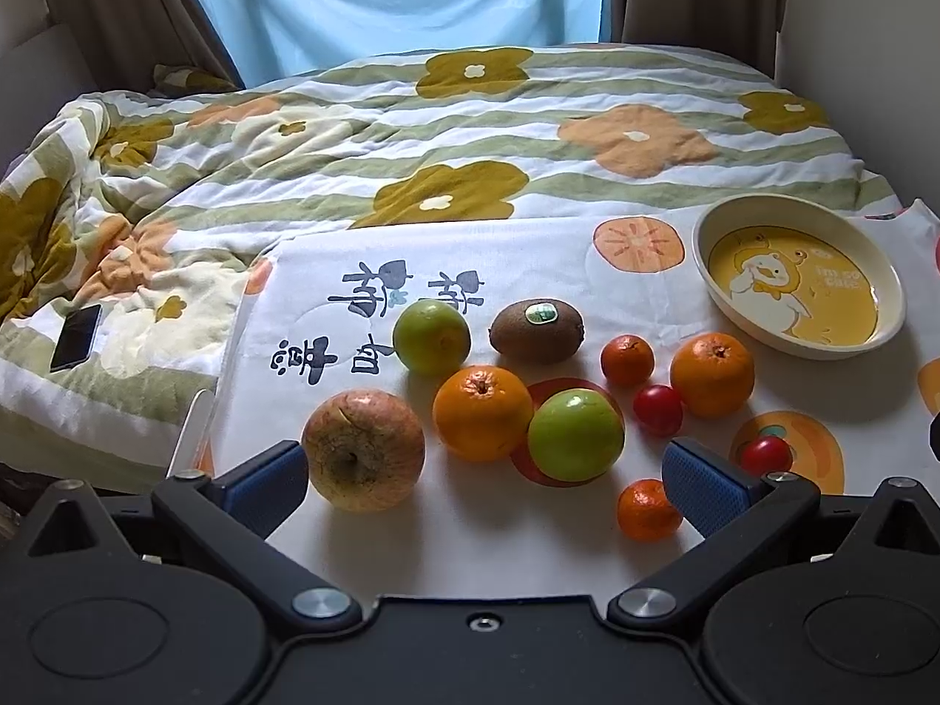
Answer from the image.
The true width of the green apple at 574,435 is 2.2 in.
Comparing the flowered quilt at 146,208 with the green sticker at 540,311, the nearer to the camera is the green sticker.
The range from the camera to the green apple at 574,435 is 11.9 in.
